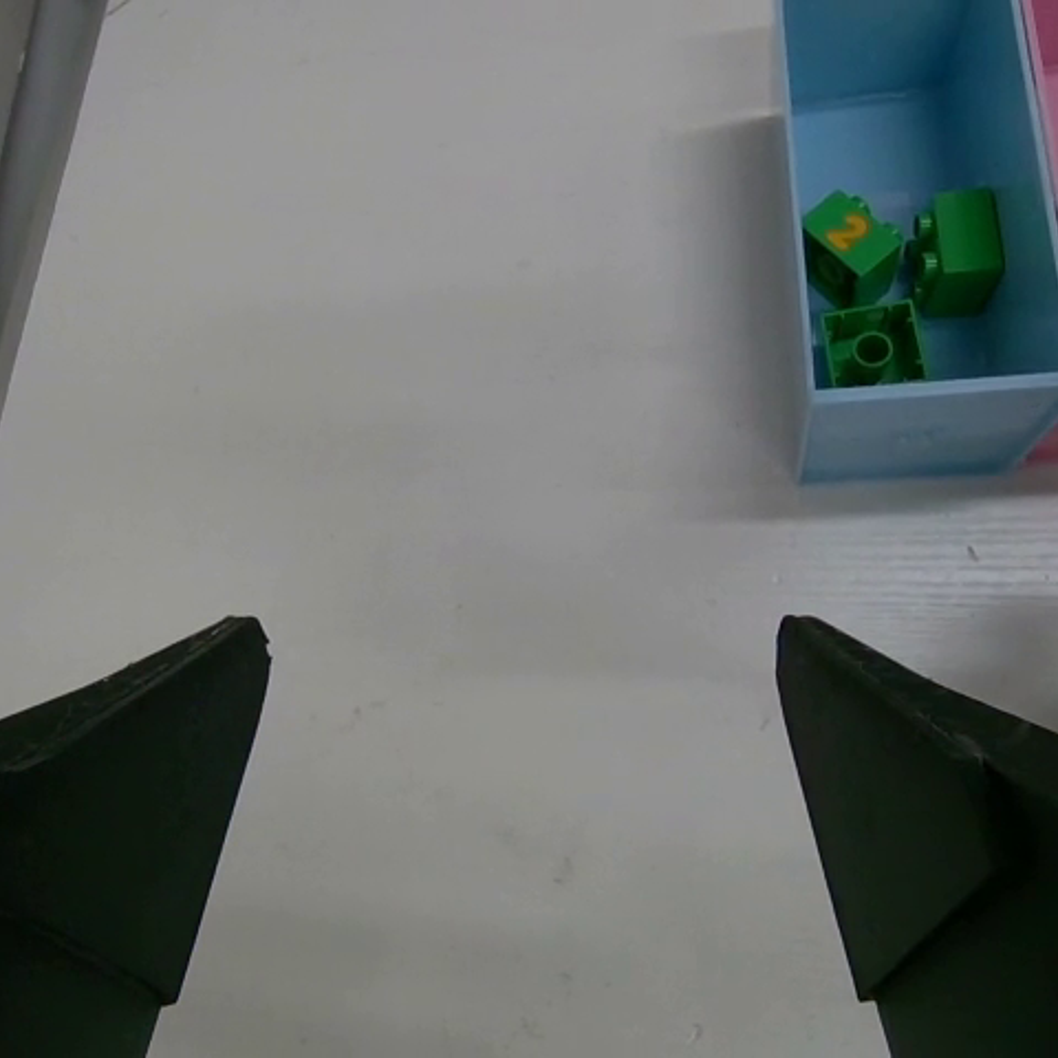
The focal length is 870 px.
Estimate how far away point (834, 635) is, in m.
0.129
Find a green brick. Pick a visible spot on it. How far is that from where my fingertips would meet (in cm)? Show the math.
Where the fingertips would meet: pixel (514, 635), depth ≈ 14.9 cm
Green brick: pixel (955, 252), depth ≈ 29.0 cm
Ahead = object depth - fingertip depth = 29.0 - 14.9 = 14.1 cm
Right of the fingertips ≈ 14.4 cm
Down from the fingertips ≈ -11.4 cm
Total distance = √(ahead² + right² + down²) = √(14.1² + 14.4² + (-11.4)²) = 23.2 cm
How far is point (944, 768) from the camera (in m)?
0.087
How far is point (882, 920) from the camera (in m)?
0.104
